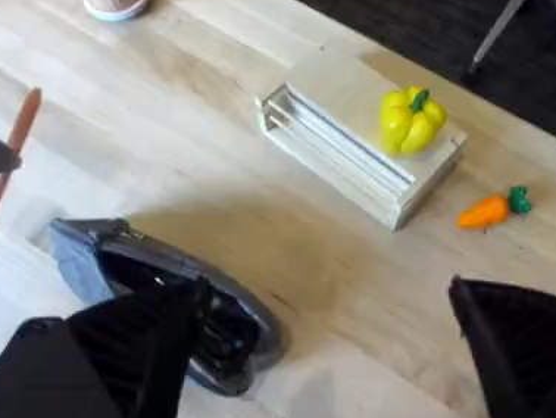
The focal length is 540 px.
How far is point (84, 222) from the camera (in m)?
0.491
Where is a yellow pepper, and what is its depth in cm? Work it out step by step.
Pixel: (412, 114)
Endpoints: (412, 87), (412, 153)
Size in the image = 153 - 87 = 66 px
Actual size ≈ 5.9 cm
Depth = focal length * actual size / size in the image = 540 * 5.9 / 66 = 48.3 cm
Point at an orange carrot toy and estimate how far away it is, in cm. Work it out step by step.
Pixel: (490, 209)
Endpoints: (456, 223), (525, 198)
Size in the image = sqrt((525 - 456)^2 + (223 - 198)^2) = 73 px
Actual size ≈ 7.4 cm
Depth = focal length * actual size / size in the image = 540 * 7.4 / 73 = 54.7 cm
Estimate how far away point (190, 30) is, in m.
0.642
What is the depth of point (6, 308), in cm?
53.2
